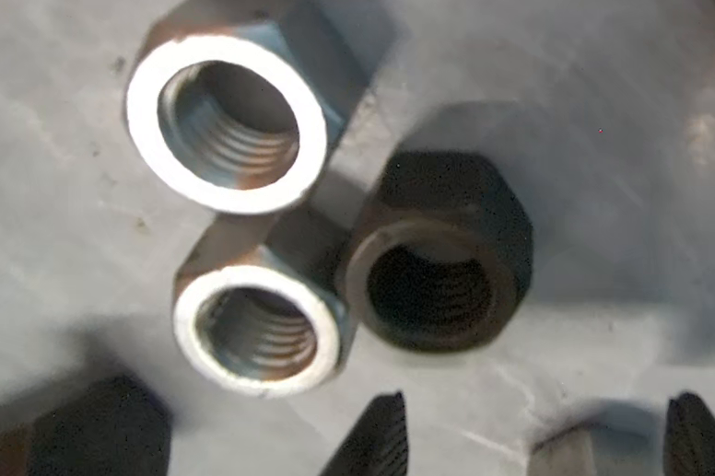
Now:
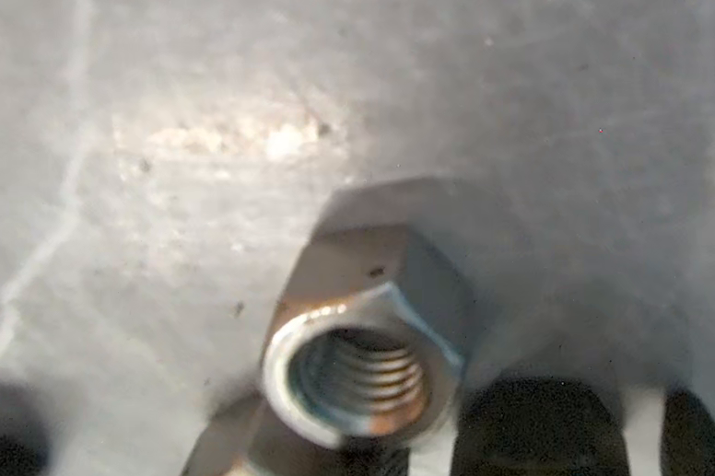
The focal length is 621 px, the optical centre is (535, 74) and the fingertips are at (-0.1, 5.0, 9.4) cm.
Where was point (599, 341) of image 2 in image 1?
[499, 108]
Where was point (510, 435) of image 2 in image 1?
[397, 189]
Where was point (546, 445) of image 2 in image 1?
[433, 195]
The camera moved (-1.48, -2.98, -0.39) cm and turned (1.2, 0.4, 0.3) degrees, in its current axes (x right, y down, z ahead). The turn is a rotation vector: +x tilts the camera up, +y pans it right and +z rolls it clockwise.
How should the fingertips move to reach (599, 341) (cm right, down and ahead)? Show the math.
In image 1: (499, 108)
Lens distortion: small
With the camera's turn undone = (499, 108) rotated by (-1.2, -0.4, -0.3) degrees = (495, 121)
Parallax in y = 121 − 341 = -220 px
Pixels from centre = 121 − 74 = 47 px
Depth = (focal length × move down − pixels from centre × move ahead) / parallax = (621 × (-2.98) − 47 × (-0.39)) / (-220) = (-1850.58 − (-18.33)) / (-220) = -1832.25 / (-220) = 8.3 cm
Right of the camera ≈ 0.9 cm
Down from the camera ≈ 3.4 cm
Offset = (right, down, depth) − fingertips = (0.9, 3.4, 8.3) − (-0.1, 5.0, 9.4) = (1.0, -1.6, -1.1) cm
Between the fingers? no
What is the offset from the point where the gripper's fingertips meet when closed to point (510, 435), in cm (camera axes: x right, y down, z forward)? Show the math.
In image 1: (397, 189)
Lens distortion: small
With the camera's turn undone = (397, 189) rotated by (-1.2, -0.4, -0.3) degrees = (393, 203)
Parallax in y = 203 − 435 = -232 px
Pixels from centre = 203 − 74 = 129 px
Depth = (focal length × move down − pixels from centre × move ahead) / parallax = (621 × (-2.98) − 129 × (-0.39)) / (-232) = (-1850.58 − (-50.31)) / (-232) = -1800.27 / (-232) = 7.8 cm
Right of the camera ≈ -0.3 cm
Down from the camera ≈ 4.2 cm
Offset = (right, down, depth) − fingertips = (-0.3, 4.2, 7.8) − (-0.1, 5.0, 9.4) = (-0.2, -0.8, -1.6) cm
Between the fingers? maybe
